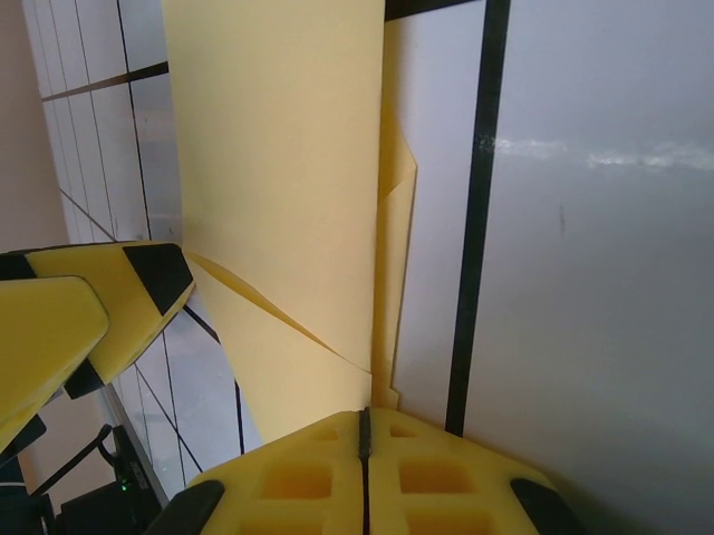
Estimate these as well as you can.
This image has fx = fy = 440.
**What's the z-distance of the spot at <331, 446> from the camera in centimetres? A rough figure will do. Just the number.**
7

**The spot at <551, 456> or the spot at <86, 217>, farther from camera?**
spot at <86, 217>

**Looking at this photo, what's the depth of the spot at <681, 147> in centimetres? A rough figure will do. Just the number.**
5

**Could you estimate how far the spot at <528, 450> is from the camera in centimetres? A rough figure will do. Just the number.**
7

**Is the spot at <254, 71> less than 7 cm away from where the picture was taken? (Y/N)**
N.

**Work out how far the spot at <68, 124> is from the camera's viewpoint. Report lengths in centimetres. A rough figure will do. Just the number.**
37

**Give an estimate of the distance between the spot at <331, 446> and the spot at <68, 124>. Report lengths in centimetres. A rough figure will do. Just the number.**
42

